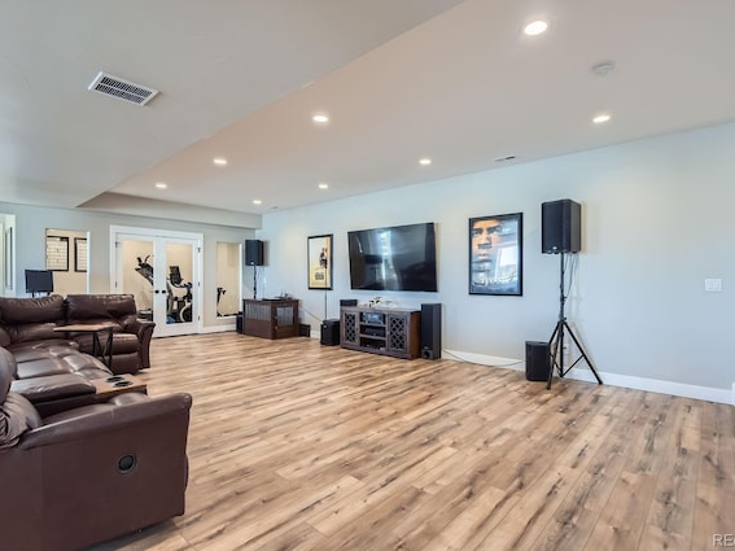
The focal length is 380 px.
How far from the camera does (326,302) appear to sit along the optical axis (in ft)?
24.6

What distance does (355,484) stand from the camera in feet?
7.31

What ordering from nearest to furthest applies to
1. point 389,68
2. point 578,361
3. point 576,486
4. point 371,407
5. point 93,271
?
point 576,486 → point 389,68 → point 371,407 → point 578,361 → point 93,271

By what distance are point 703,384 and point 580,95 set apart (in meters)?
3.04

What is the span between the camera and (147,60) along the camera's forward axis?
6.92 feet

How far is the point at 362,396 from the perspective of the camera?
384cm

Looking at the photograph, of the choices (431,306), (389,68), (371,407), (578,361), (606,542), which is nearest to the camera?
(606,542)

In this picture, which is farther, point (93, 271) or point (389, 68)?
point (93, 271)

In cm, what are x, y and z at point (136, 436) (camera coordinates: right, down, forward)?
(-103, 72, 174)

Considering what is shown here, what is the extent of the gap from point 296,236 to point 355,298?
2.21 meters

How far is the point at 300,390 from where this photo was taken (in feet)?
13.3

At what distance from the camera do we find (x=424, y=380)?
4404mm

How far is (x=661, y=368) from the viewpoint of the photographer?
383 centimetres

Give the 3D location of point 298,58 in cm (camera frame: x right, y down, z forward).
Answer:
(-37, -117, 206)

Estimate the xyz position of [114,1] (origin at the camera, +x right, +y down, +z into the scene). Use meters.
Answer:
(-1.07, -1.16, 1.65)

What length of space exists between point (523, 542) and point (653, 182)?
3861mm

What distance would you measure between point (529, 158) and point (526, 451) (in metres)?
3.45

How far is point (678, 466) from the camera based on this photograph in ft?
7.74

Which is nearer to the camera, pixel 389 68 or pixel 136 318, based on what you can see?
pixel 389 68

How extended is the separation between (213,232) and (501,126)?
699 centimetres

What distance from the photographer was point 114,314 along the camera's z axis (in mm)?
5493

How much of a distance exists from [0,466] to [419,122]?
3.49 meters

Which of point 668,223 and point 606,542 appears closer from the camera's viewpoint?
point 606,542
